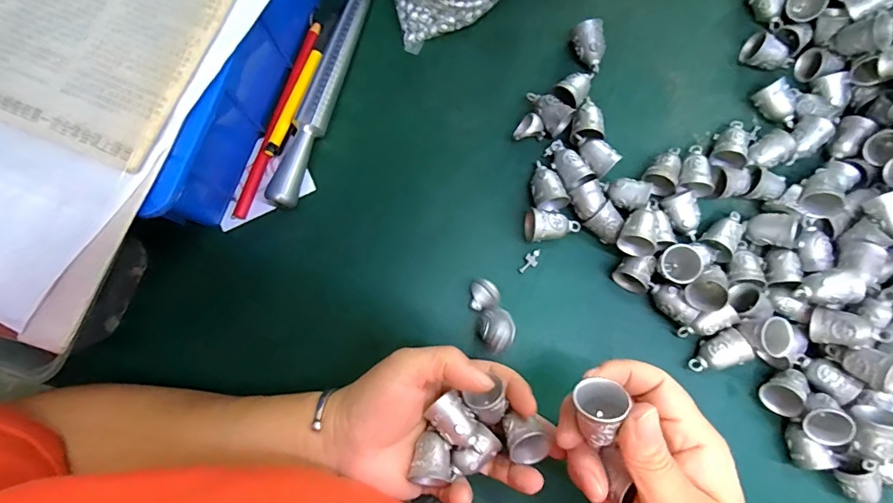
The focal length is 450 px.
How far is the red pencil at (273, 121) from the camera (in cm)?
33.4
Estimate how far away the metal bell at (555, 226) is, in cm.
32.0
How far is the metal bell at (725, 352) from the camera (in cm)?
30.8
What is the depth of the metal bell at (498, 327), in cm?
30.6
